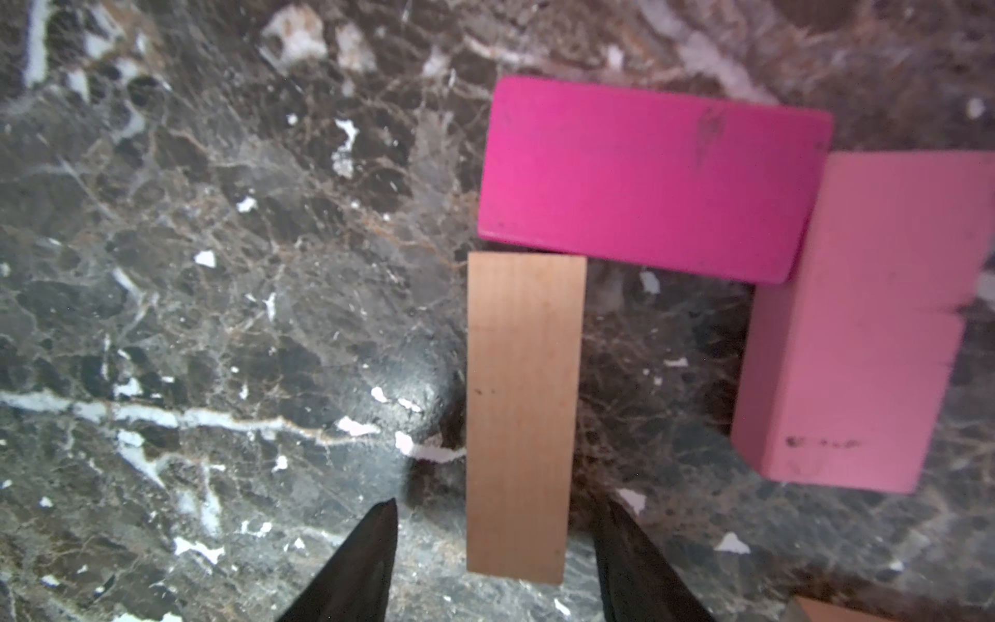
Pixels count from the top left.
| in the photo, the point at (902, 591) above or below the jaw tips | below |
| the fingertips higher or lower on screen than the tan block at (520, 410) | lower |
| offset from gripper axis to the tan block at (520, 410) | 1 centimetre right, 4 centimetres up |
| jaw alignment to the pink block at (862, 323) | 7 centimetres right, 6 centimetres up |
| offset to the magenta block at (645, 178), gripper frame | 3 centimetres right, 8 centimetres up, 1 centimetre forward |
